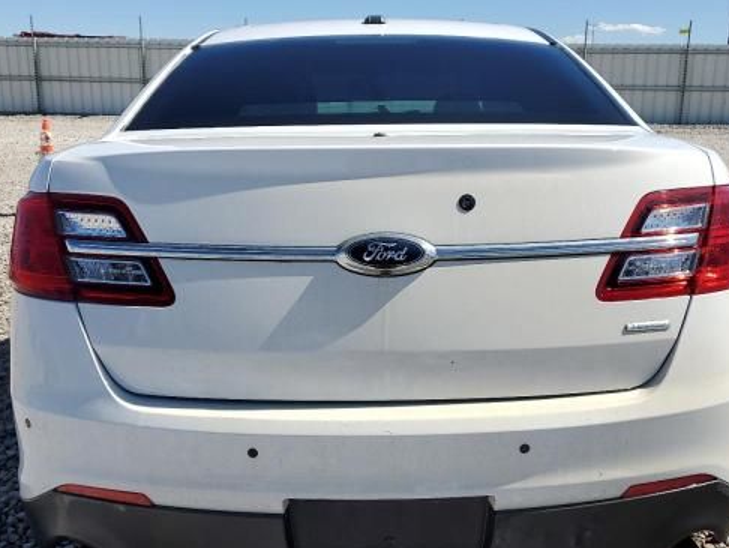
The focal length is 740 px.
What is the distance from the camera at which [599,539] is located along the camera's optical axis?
152 centimetres

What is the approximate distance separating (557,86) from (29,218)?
155cm

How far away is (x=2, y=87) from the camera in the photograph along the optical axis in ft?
91.7

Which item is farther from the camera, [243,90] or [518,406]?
[243,90]

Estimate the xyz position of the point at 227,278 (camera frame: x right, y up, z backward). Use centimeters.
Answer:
(-27, -1, -146)

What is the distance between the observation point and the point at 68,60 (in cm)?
2765

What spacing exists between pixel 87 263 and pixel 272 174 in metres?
0.42

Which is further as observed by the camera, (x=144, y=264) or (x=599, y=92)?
(x=599, y=92)

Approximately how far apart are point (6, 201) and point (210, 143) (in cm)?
885

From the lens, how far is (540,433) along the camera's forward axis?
4.74 feet

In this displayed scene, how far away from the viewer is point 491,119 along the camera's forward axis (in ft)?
6.46

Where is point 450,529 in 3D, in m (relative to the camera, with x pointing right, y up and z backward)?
(0.18, -0.52, -1.48)

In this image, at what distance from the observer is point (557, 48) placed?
2698 mm

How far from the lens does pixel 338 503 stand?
146 cm

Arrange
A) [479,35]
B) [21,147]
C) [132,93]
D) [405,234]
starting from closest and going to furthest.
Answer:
[405,234] < [479,35] < [21,147] < [132,93]

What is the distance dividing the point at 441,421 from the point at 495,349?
0.18 m

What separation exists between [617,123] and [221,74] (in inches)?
48.6

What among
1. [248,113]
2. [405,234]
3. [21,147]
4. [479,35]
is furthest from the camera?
[21,147]

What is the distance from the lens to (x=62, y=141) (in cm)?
1764

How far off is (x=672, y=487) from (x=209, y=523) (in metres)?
0.97

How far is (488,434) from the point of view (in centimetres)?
144

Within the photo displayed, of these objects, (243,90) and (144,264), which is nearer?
(144,264)

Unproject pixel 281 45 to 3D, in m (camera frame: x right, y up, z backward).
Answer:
(-0.29, 0.79, -2.62)
